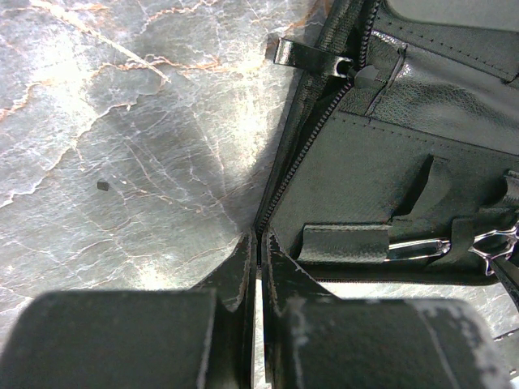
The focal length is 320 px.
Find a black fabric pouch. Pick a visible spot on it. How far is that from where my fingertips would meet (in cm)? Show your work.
Where the fingertips would meet: pixel (260, 235), depth ≈ 14.9 cm
Black fabric pouch: pixel (404, 157), depth ≈ 15.4 cm
Forward = object depth − fingertip depth = 15.4 − 14.9 = 0.5 cm
Right of the fingertips ≈ 7.0 cm
Down from the fingertips ≈ -3.7 cm
Distance = √(forward² + right² + down²) = √(0.5² + 7.0² + (-3.7)²) = 7.9 cm
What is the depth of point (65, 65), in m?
0.098
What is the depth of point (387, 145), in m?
0.147
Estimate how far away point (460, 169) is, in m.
0.170
